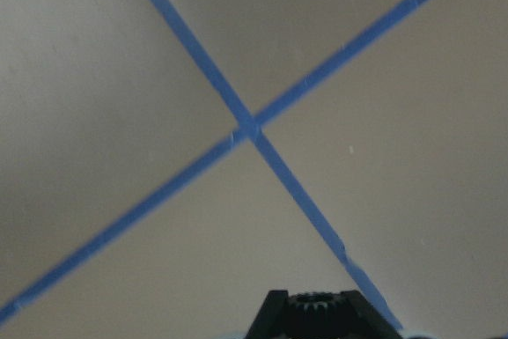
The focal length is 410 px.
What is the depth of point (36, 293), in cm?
28.9
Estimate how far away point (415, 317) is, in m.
0.30
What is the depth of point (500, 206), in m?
0.29
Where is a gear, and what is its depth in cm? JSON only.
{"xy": [318, 316], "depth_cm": 13.4}
